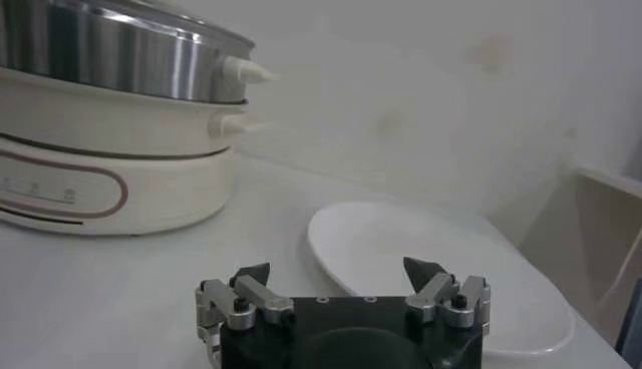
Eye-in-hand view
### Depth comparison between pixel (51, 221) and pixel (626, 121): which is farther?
Pixel (626, 121)

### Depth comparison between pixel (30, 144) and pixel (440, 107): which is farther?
Pixel (440, 107)

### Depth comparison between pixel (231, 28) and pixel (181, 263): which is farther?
Pixel (231, 28)

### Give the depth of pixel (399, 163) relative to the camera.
28.3 in

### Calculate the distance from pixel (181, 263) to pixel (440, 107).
22.6 in

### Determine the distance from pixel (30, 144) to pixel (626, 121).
36.9 in

